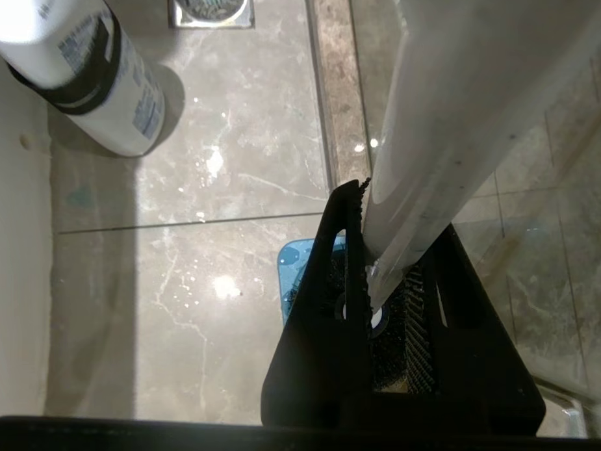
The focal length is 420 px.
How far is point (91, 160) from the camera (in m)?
0.47
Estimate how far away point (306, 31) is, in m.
0.54
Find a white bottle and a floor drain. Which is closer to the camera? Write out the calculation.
White bottle: at (46, 23), depth ≈ 26.2 cm
Floor drain: at (214, 8), depth ≈ 52.1 cm
Depths: 26.2 < 52.1
Answer: white bottle
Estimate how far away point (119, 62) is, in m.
0.35
